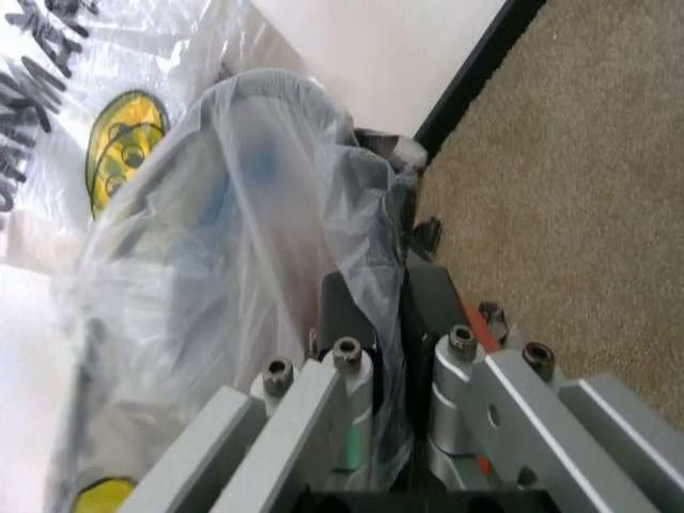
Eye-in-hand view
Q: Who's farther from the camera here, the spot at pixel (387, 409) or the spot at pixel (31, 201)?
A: the spot at pixel (31, 201)
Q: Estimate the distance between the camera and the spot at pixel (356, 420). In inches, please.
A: 3.4 in
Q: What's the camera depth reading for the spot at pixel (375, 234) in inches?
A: 4.1 in
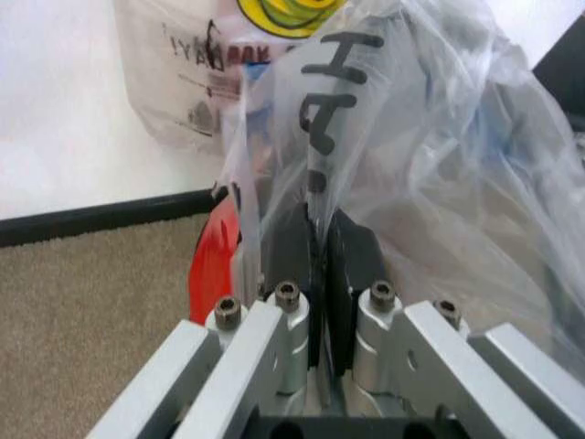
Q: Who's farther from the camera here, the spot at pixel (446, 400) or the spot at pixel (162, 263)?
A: the spot at pixel (162, 263)
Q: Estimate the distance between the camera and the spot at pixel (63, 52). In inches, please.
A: 11.2 in
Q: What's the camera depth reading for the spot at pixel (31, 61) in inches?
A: 11.1 in
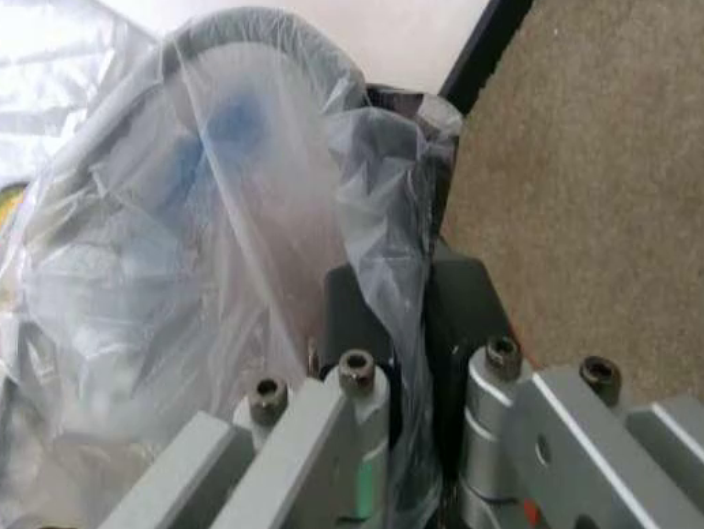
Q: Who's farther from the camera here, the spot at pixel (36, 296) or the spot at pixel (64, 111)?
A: the spot at pixel (64, 111)
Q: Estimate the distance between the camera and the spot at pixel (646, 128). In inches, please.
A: 15.3 in
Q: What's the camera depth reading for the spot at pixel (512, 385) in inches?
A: 3.4 in
